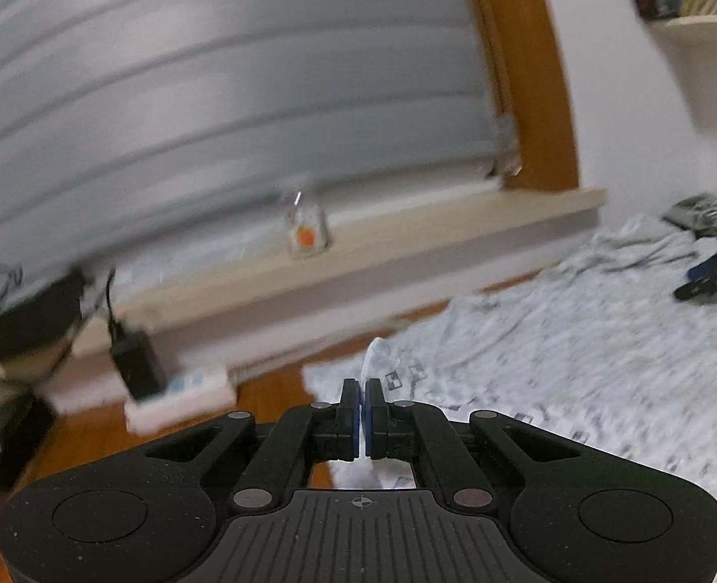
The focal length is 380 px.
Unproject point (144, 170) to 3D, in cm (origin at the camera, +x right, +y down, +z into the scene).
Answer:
(-27.8, -15.8, 41.5)

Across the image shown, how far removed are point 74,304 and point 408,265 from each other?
0.445 m

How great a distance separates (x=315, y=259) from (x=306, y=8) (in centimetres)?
35.9

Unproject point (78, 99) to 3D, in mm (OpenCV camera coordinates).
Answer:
(-370, -256, 347)

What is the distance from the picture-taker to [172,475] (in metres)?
0.061

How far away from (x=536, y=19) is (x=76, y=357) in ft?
2.704

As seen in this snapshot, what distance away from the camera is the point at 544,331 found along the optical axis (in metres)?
0.382

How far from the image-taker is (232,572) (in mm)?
40

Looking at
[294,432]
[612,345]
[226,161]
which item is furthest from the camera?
[226,161]

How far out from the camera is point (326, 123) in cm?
47.9

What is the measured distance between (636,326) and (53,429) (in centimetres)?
74.0

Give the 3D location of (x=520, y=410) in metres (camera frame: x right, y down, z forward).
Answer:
(0.136, 0.099, 0.285)

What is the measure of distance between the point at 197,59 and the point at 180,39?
0.138 feet

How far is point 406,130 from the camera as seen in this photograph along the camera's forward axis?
517 millimetres

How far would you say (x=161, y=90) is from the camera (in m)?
0.390

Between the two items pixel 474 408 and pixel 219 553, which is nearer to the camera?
pixel 219 553

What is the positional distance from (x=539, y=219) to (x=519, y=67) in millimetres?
236

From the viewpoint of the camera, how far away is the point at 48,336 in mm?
315

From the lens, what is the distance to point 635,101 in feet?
1.859

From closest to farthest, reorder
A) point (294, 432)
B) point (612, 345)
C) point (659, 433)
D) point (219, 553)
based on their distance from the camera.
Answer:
1. point (219, 553)
2. point (294, 432)
3. point (659, 433)
4. point (612, 345)

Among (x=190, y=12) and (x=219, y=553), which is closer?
(x=219, y=553)

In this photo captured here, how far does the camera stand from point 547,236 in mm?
571

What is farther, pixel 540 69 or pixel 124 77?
pixel 540 69
